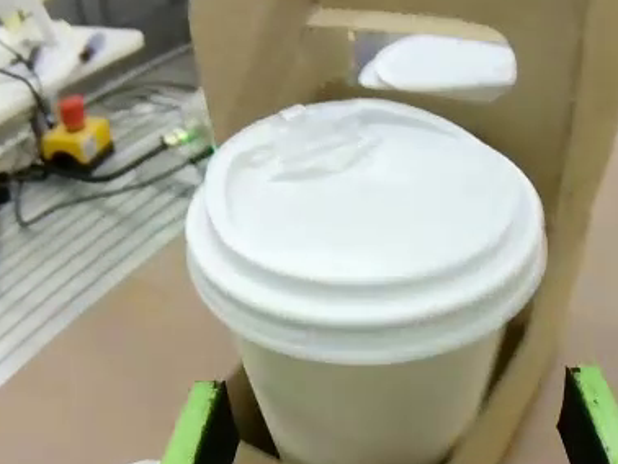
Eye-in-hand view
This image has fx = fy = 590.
Input: what depth is the spot at (149, 443) at
Output: roughly 288 mm
Input: What distance is there between the spot at (149, 443) and the carrier at (564, 43)?
Output: roughly 263 mm
Input: Please report the distance between the lens and the spot at (141, 448).
Output: roughly 286 mm
